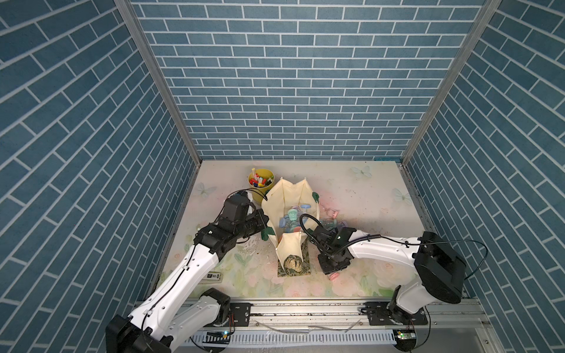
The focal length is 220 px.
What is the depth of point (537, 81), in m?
0.59
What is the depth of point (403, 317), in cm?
65.0
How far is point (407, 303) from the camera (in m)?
0.61
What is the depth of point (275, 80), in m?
0.92
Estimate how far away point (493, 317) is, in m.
0.72
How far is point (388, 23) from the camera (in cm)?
75.8
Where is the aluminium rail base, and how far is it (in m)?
(245, 324), 0.730 m
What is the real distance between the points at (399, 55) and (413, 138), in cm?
46.2
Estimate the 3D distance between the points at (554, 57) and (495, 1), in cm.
30.7
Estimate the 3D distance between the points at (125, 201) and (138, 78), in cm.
45.0
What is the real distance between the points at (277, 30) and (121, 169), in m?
0.71
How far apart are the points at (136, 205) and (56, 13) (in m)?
0.55
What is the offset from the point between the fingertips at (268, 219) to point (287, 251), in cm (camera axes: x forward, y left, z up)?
-0.8, -6.8, -11.4
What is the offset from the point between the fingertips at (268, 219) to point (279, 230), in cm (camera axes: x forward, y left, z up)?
14.1, -2.9, -7.3
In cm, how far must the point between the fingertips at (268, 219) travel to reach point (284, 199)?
20.6
